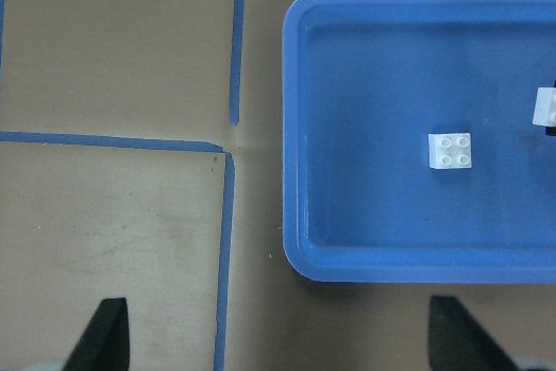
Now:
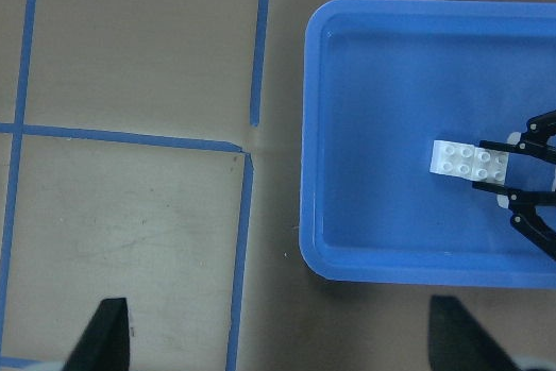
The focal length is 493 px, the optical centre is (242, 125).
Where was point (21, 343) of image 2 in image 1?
[4, 355]
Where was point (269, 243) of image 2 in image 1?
[253, 245]
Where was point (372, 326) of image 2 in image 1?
[362, 327]
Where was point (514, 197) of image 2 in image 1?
moved
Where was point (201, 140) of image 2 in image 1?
[180, 141]
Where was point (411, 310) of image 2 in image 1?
[402, 309]
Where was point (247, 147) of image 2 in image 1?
[227, 146]
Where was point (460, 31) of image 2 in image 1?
[444, 19]
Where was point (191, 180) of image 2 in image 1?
[171, 182]
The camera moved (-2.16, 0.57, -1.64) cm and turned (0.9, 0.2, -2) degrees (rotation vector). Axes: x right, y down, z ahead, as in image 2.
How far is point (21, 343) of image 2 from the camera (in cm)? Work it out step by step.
In image 1: (4, 355)
Lens distortion: small
Corrected for the turn = (4, 355) rotated by (-0.9, -0.2, 2) degrees = (-8, 356)
Disparity in x = -8 - 21 = -29 px
Pixels from centre = -8 - 242 = -250 px
Depth = (focal length × move right - pixels from centre × move ahead) / disparity = (493 × (-2.16) - (-250) × (-1.64)) / (-29) = (-1064.88 - 410) / (-29) = -1474.88 / (-29) = 50.9 cm
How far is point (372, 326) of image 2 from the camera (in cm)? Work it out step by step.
In image 1: (362, 327)
Lens distortion: small
Corrected for the turn = (362, 327) rotated by (-0.9, -0.2, 2) degrees = (354, 340)
Disparity in x = 354 - 372 = -18 px
Pixels from centre = 354 - 242 = 112 px
Depth = (focal length × move right - pixels from centre × move ahead) / disparity = (493 × (-2.16) - 112 × (-1.64)) / (-18) = (-1064.88 - (-183.68)) / (-18) = -881.2 / (-18) = 49.0 cm
